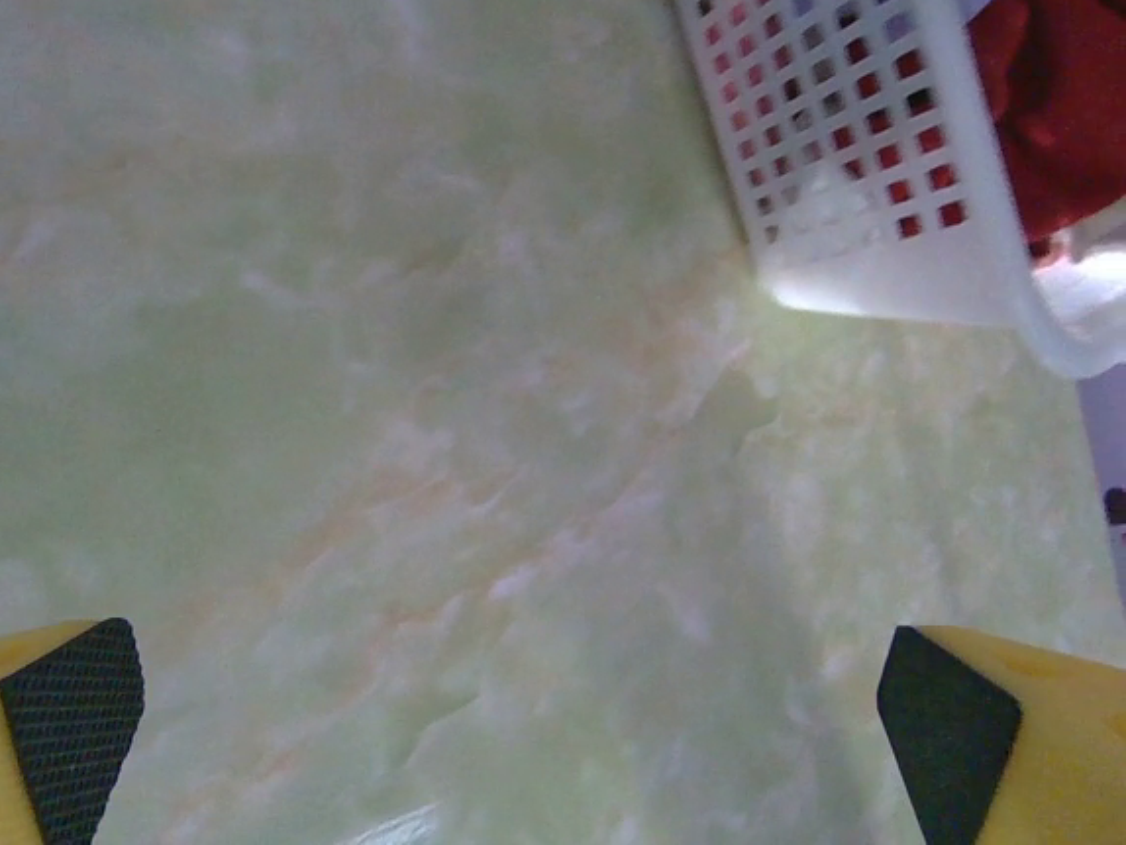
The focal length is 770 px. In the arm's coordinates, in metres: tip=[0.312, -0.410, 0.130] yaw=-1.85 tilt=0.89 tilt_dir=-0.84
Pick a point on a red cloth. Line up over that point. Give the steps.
Red cloth: pixel (1050, 40)
Spot straight below the gripper: (256, 573)
Gap right in the image ≈ 0.206 m
Gap up in the image ≈ 0.164 m
Image right, in the arm's axes = (cos(yaw), sin(yaw)) = (cos(-1.85), sin(-1.85)) = (-0.276, -0.961)
Image up, in the arm's axes = (-sin(yaw), cos(yaw)) = (0.961, -0.276)
Move = gap right · image right + gap up · image up = 0.206 · (-0.276, -0.961) + 0.164 · (0.961, -0.276) = (0.101, -0.243) m
New position = tip + move = (0.312, -0.410) + (0.101, -0.243) = (0.413, -0.653) m
Length of the move = √(0.101² + (-0.243)²) = 0.263 m
Lined up already (within 0.02 m)? 0.263 ≥ 0.02, so no
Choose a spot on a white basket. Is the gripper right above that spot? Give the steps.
White basket: pixel (818, 10)
Spot straight below the gripper: (256, 573)
Gap right in the image ≈ 0.129 m
Gap up in the image ≈ 0.161 m
Image right, in the arm's axes = (cos(yaw), sin(yaw)) = (cos(-1.85), sin(-1.85)) = (-0.276, -0.961)
Image up, in the arm's axes = (-sin(yaw), cos(yaw)) = (0.961, -0.276)
Move = gap right · image right + gap up · image up = 0.129 · (-0.276, -0.961) + 0.161 · (0.961, -0.276) = (0.119, -0.168) m
New position = tip + move = (0.312, -0.410) + (0.119, -0.168) = (0.431, -0.578) m
Length of the move = √(0.119² + (-0.168)²) = 0.206 m
Lined up (within 0.02 m)? 0.206 ≥ 0.02, so no
